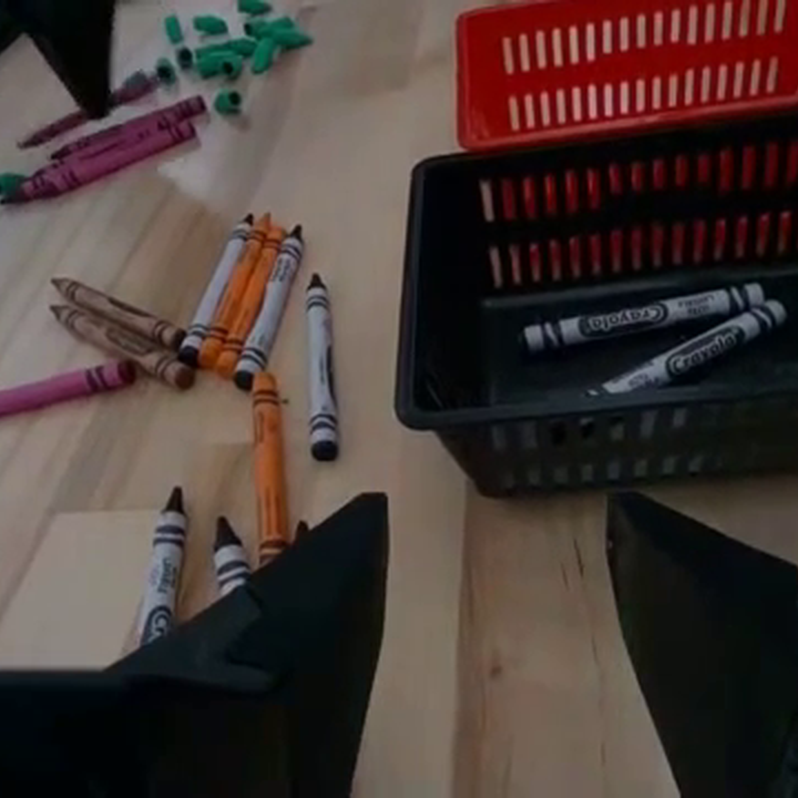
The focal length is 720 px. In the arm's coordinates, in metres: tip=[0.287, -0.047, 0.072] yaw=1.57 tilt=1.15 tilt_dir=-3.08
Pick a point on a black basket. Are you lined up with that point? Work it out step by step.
Black basket: at (464, 380)
Where the gripper would land if lowered straight down: (540, 732)
Gap right in the picture: about -0.013 m
Gap up in the picture: about 0.096 m
Picture right, in the arm's axes = (cos(yaw), sin(yaw)) = (cos(1.57), sin(1.57)) = (0.001, 1.000)
Picture up, in the arm's axes = (-sin(yaw), cos(yaw)) = (-1.000, 0.001)
Move = gap right * picture right + gap up * picture up = -0.013 * (0.001, 1.000) + 0.096 * (-1.000, 0.001) = (-0.096, -0.013) m
New position = tip + move = (0.287, -0.047) + (-0.096, -0.013) = (0.191, -0.060) m
Distance to move = sqrt((-0.096)^2 + (-0.013)^2) = 0.097 m
Lined up (within 0.02 m)? 0.097 >= 0.02, so no
